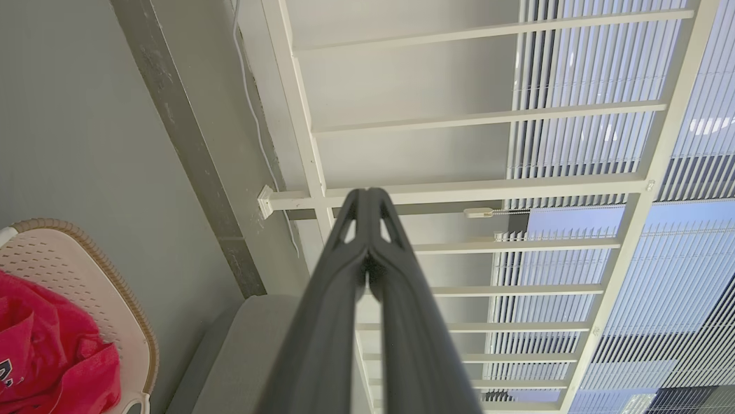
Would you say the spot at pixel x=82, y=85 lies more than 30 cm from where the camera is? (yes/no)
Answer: yes
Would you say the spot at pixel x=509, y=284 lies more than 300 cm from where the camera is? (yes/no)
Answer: no
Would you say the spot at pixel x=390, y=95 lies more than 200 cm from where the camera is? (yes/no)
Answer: no
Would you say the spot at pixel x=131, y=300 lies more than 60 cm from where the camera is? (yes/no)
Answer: no
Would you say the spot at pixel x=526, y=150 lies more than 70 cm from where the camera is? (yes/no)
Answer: yes
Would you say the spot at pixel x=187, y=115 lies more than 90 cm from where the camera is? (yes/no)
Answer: no
